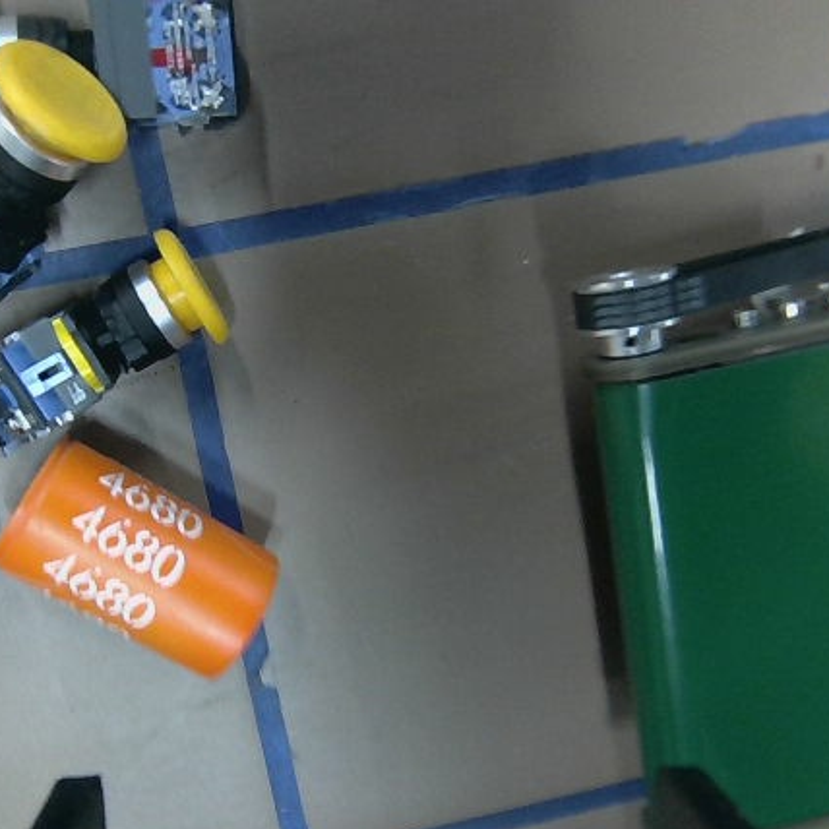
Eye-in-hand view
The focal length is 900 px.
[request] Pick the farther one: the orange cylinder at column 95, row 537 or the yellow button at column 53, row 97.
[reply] The orange cylinder, it's more distant.
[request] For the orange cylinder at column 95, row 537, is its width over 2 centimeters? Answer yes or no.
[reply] Yes.
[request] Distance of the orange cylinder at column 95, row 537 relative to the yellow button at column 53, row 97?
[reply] Roughly 12.0 centimeters in a straight line.
